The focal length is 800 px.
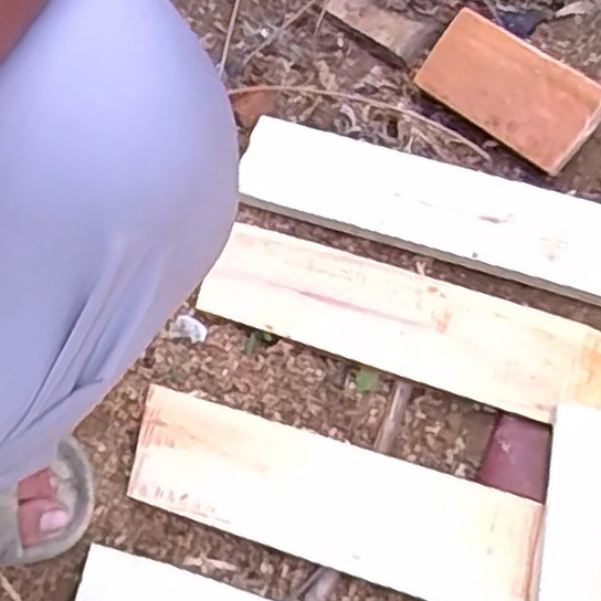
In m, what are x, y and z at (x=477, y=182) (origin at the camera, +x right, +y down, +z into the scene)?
(0.161, -0.111, 0.745)

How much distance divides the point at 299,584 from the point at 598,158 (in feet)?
1.546

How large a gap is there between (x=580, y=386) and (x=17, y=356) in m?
0.536

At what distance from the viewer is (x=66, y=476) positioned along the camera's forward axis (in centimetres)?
64.2

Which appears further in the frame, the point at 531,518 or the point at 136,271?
the point at 531,518

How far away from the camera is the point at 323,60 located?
33.23 inches

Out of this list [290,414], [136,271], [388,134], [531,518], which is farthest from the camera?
[388,134]

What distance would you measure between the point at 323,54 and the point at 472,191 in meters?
0.235

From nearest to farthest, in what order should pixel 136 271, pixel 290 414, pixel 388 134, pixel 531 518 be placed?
pixel 136 271, pixel 531 518, pixel 290 414, pixel 388 134

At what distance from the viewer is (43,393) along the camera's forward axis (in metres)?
0.255

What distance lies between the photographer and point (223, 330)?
70.5cm

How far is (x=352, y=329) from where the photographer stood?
2.281ft

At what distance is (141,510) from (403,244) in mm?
320

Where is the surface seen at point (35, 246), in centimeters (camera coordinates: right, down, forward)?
(-7.4, -1.5, 21.8)

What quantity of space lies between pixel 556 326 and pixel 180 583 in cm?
36.1

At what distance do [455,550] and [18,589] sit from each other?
0.330 meters

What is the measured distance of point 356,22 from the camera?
84.2 centimetres

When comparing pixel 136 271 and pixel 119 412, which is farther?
pixel 119 412

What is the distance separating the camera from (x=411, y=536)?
0.639m

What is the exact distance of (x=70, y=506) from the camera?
63.4 centimetres

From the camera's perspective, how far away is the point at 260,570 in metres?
0.662

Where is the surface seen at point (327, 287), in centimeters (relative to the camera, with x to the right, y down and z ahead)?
(2.2, -1.4, 70.6)

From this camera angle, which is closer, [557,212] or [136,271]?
[136,271]
